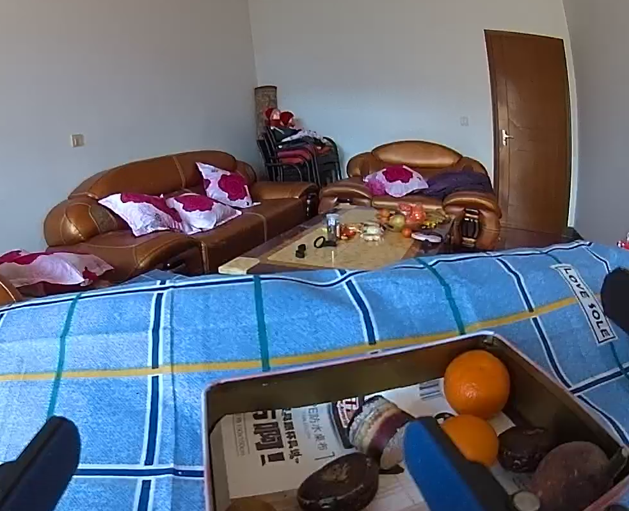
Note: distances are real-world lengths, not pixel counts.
(1) The spot at (x=43, y=50) to the spot at (x=468, y=108), how far?
Solution: Measured point to point, the spot at (x=43, y=50) and the spot at (x=468, y=108) are 3.79 meters apart.
(2) The spot at (x=209, y=118) and the spot at (x=439, y=241): which of them is farther from the lens?
Solution: Seen from the camera, of the spot at (x=209, y=118) and the spot at (x=439, y=241) the further one is the spot at (x=209, y=118).
(3) depth check: the spot at (x=160, y=210) beyond the spot at (x=138, y=400)?
Solution: yes
